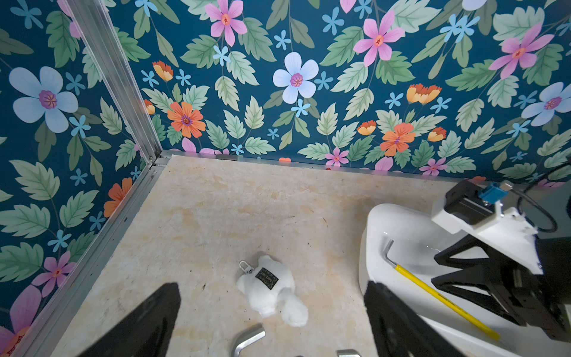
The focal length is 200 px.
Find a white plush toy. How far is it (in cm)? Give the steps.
Pixel: (266, 298)
Edge pixels: (249, 303), (294, 283)
Size in pixels = √((294 − 249)² + (303 − 283)²) = 49 px
True size ≈ 6.7 cm
Depth = focal length × true size ÷ size in pixels = 200 × 6.7 ÷ 49 = 27.3 cm
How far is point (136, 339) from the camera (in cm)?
6.4
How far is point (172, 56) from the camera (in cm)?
38.0
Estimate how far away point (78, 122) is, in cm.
34.6
